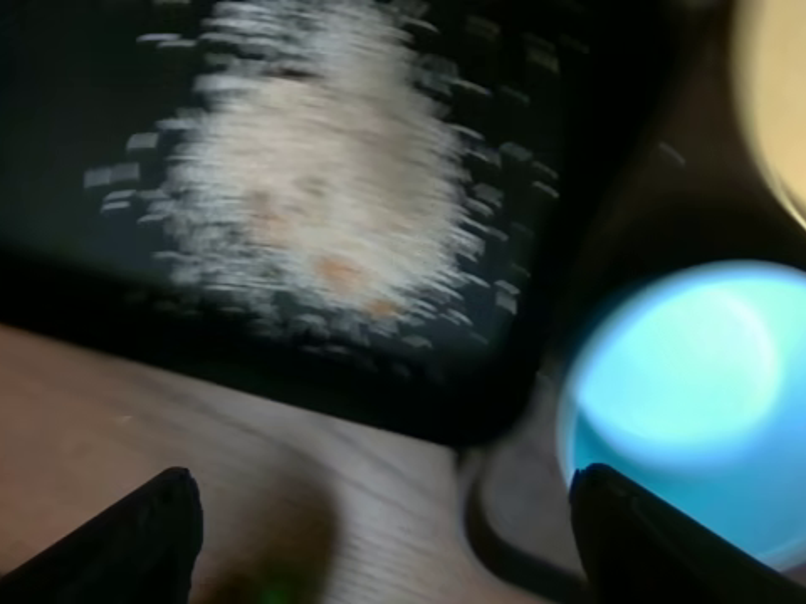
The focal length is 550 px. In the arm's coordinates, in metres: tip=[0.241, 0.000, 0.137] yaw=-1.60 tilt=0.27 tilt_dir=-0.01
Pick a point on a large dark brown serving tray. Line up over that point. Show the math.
Large dark brown serving tray: pixel (2, 91)
Where the gripper would land: (381, 317)
Error right in the image ~ -0.157 m
Error up in the image ~ 0.092 m
Image right, in the arm's axes = (cos(yaw), sin(yaw)) = (cos(-1.60), sin(-1.60)) = (-0.029, -1.000)
Image up, in the arm's axes = (-sin(yaw), cos(yaw)) = (1.000, -0.029)
Move = error right * image right + error up * image up = -0.157 * (-0.029, -1.000) + 0.092 * (1.000, -0.029) = (0.097, 0.154) m
Target = tip + move = (0.241, 0.000) + (0.097, 0.154) = (0.338, 0.154) m
Distance to move = sqrt(0.097**2 + 0.154**2) = 0.182 m
Lined up before the move (within 0.02 m)? 0.182 >= 0.02, so no
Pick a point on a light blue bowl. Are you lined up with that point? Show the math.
Light blue bowl: pixel (731, 395)
Where the gripper would land: (381, 317)
Error right in the image ~ 0.156 m
Error up in the image ~ -0.032 m
Image right, in the arm's axes = (cos(yaw), sin(yaw)) = (cos(-1.60), sin(-1.60)) = (-0.029, -1.000)
Image up, in the arm's axes = (-sin(yaw), cos(yaw)) = (1.000, -0.029)
Move = error right * image right + error up * image up = 0.156 * (-0.029, -1.000) + (-0.032) * (1.000, -0.029) = (-0.037, -0.155) m
Target = tip + move = (0.241, 0.000) + (-0.037, -0.155) = (0.204, -0.155) m
Distance to move = sqrt((-0.037)**2 + (-0.155)**2) = 0.159 m
Lined up (within 0.02 m)? 0.159 >= 0.02, so no
